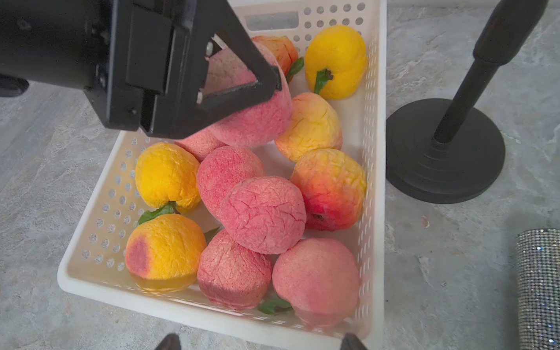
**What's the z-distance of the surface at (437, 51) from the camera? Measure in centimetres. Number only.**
36.3

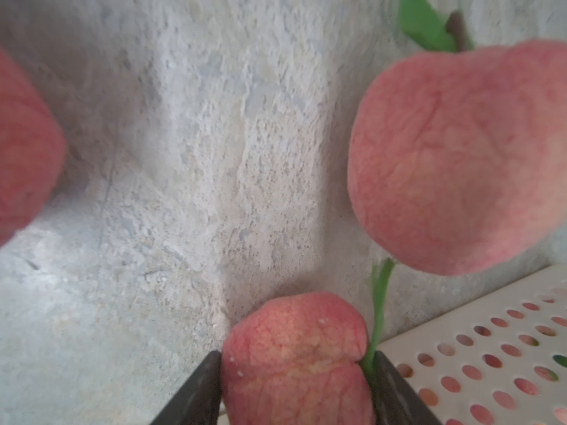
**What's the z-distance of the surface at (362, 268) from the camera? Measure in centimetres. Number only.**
13.3

